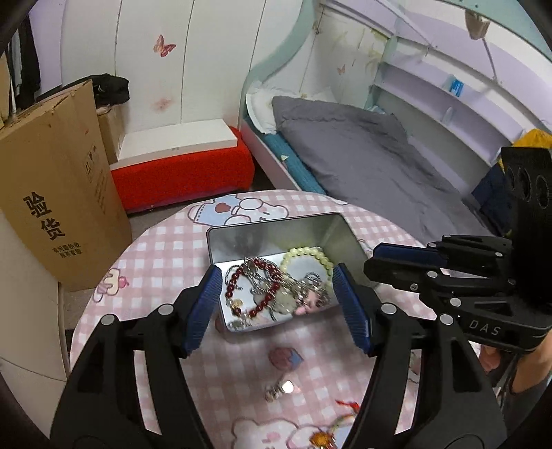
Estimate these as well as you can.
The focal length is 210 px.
Q1. I'd like to know the distance between the spot at pixel (285, 60) and the grey cover near (362, 155). Report lengths in mm.
A1. 766

Q2. how far between the pink checked table near (166, 249) and the spot at pixel (279, 250)
Report lengths in mm.
A2. 134

Q3. Distance to the grey cover near (362, 155) exceeds distance to the pink checked table near (166, 249) by how much in mm?
A3. 713

Q4. What distance separates the spot at pixel (306, 159) from the camera in mm?
A4. 902

